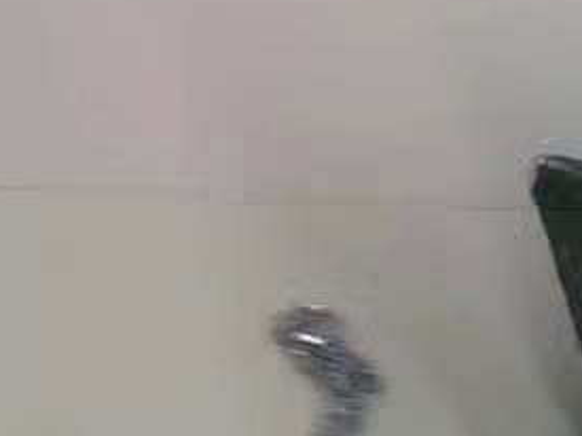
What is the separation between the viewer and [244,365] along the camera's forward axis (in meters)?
0.277

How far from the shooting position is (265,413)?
267 mm

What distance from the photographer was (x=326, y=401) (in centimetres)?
27.7

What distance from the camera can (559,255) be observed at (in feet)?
0.341

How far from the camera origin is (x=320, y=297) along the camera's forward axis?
0.306 meters

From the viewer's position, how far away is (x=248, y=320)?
290 millimetres

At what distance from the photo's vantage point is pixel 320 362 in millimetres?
287
